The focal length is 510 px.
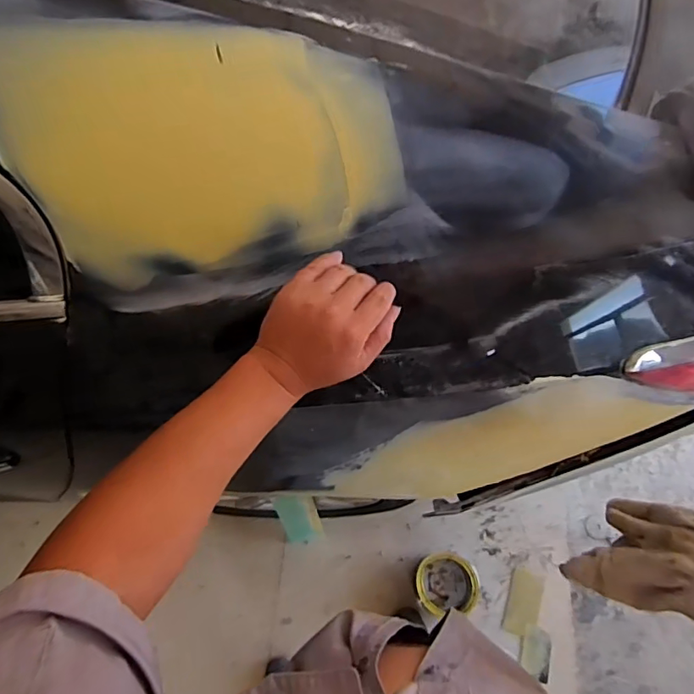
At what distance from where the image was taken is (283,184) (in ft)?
1.63

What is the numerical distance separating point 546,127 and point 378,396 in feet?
1.09

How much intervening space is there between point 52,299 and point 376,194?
0.38m

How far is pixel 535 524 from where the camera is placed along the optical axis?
1517 mm

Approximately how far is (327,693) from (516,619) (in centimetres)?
139.8

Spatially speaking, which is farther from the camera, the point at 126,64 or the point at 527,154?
the point at 527,154

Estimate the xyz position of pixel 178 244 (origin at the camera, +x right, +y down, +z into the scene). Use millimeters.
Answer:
(-169, -103, 512)

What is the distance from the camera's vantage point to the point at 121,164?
0.47 meters

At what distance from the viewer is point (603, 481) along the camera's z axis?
5.088ft

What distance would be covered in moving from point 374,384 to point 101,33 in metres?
0.42

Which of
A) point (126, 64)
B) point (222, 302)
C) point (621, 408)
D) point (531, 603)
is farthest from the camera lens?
point (531, 603)

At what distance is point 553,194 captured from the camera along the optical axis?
532 mm

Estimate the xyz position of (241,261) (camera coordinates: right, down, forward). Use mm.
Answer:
(-109, -89, 529)

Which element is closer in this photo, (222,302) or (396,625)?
(396,625)

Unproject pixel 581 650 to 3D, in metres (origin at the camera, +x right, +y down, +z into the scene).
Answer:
(0.642, 0.831, 1.397)

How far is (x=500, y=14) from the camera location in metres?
0.54

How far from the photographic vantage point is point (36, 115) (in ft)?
1.44

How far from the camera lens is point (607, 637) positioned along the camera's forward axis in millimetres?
1415

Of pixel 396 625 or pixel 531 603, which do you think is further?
pixel 531 603

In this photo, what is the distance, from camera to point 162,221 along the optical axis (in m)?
0.50

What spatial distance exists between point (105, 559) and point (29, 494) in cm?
127.2

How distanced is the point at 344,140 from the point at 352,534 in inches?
49.55

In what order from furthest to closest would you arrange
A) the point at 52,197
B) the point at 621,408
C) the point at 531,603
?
the point at 531,603 → the point at 621,408 → the point at 52,197
